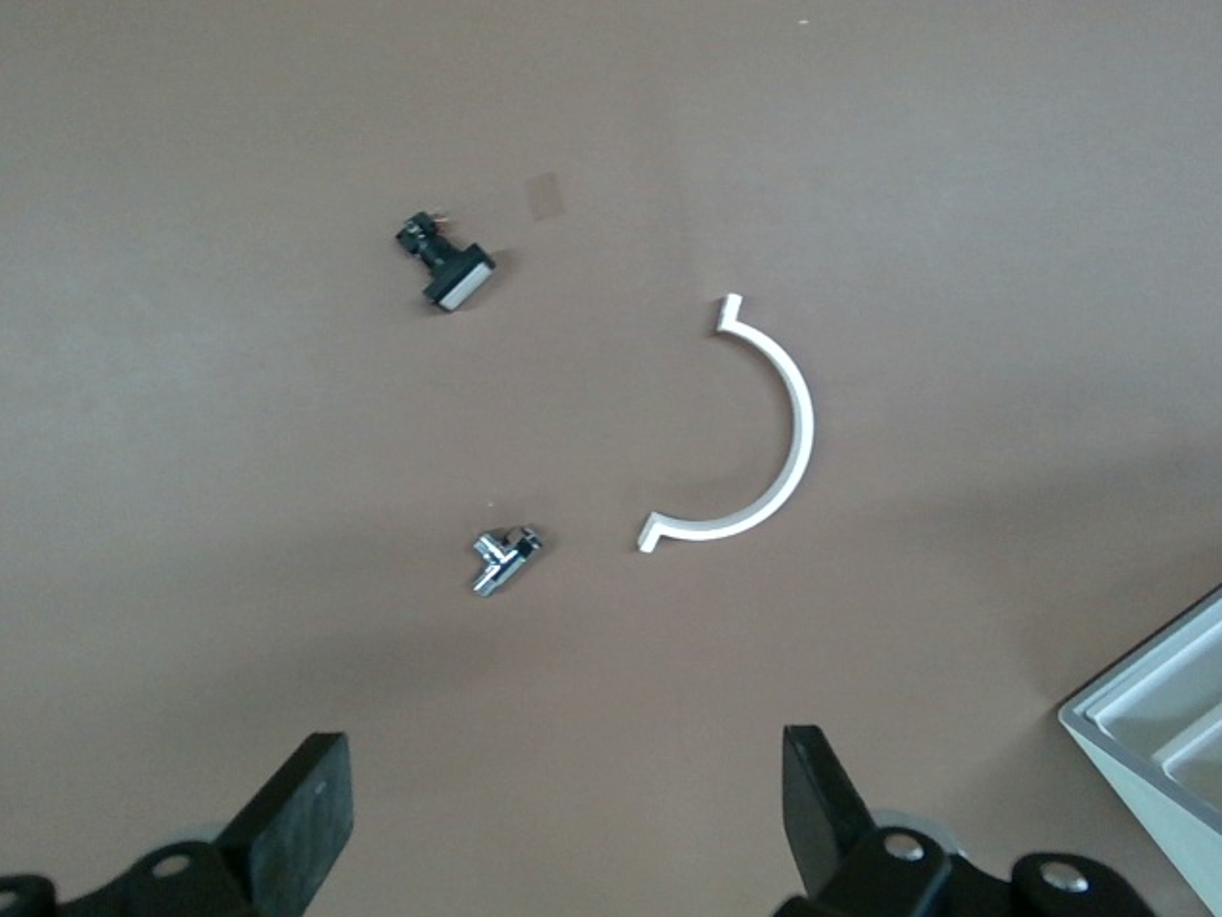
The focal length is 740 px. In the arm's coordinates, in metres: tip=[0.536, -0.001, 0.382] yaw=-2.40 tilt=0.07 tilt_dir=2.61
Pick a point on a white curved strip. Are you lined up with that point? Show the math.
White curved strip: at (659, 526)
Going straight down, the gripper lands at: (592, 470)
Gap right in the picture ≈ 0.048 m
Gap up in the picture ≈ -0.040 m
Picture right, in the arm's axes = (cos(yaw), sin(yaw)) = (cos(-2.40), sin(-2.40)) = (-0.737, -0.675)
Picture up, in the arm's axes = (-sin(yaw), cos(yaw)) = (0.675, -0.737)
Move = gap right · picture right + gap up · picture up = 0.048 · (-0.737, -0.675) + (-0.040) · (0.675, -0.737) = (-0.062, -0.003) m
Target = tip + move = (0.536, -0.001) + (-0.062, -0.003) = (0.474, -0.004) m
Distance to move = √((-0.062)² + (-0.003)²) = 0.062 m
Lined up (within 0.02 m)? 0.062 ≥ 0.02, so no
